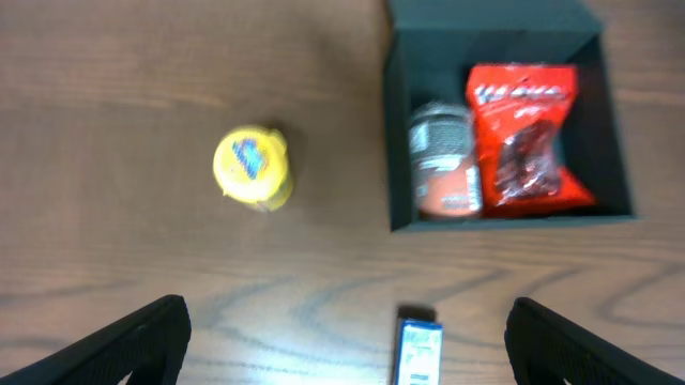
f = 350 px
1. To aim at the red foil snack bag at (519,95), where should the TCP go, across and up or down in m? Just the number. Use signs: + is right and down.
(0.177, -0.007)
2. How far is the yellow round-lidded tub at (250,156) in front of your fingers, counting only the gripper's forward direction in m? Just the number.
0.180
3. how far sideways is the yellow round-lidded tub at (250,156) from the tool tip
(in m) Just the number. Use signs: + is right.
-0.071
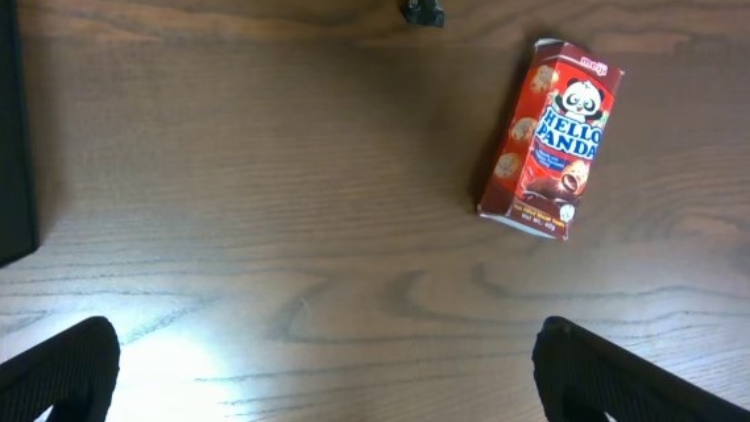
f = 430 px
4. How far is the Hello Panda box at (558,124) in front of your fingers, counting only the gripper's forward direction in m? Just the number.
0.249
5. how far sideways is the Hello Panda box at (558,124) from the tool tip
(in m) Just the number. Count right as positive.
0.178
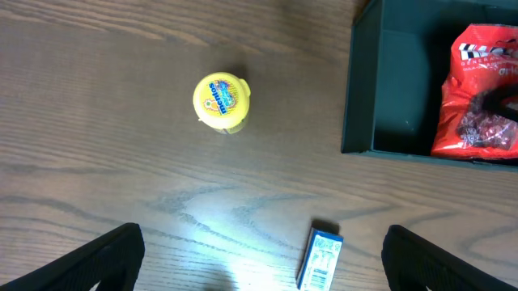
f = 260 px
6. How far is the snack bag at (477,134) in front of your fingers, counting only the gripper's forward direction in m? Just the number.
0.189
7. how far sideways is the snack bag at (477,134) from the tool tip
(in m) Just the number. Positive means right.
0.237
